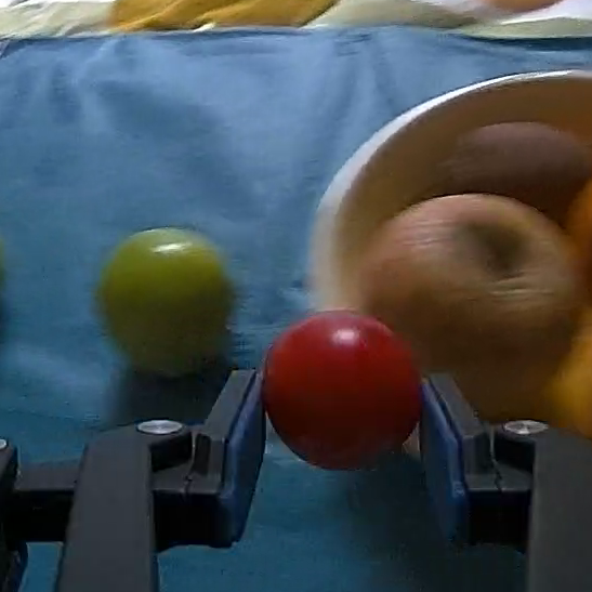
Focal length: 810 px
Question: Moving sideways, through which edge could the darker brown fruit at (521, 163) leave the frame only after the longer trip: left or right? Format: JSON
Answer: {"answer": "left"}

Question: Assuming x increases rightward, does the pale brown apple have a larger x-coordinate than the image's centre pixel? Format: JSON
Answer: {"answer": "yes"}

Question: Using a heat-style depth colormap where near is light and far is dark, would the pale brown apple or the rounder red tomato at (342, 390) be the darker patch? Answer the rounder red tomato at (342, 390) or the pale brown apple. Format: JSON
Answer: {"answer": "the pale brown apple"}

Question: From the camera's view, would pushing the pale brown apple on its left side make it slide toward the rounder red tomato at (342, 390)? Format: JSON
Answer: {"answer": "no"}

Question: If someone blew on the darker brown fruit at (521, 163) from the side facing the middle of the photo, which way would it drift in the image, left or right? Format: JSON
Answer: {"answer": "right"}

Question: If two balls were rolled at equal speed straight from the camera, one to the rounder red tomato at (342, 390) and one to the pale brown apple, which object would be hit later, the rounder red tomato at (342, 390) or the pale brown apple? Format: JSON
Answer: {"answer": "the pale brown apple"}

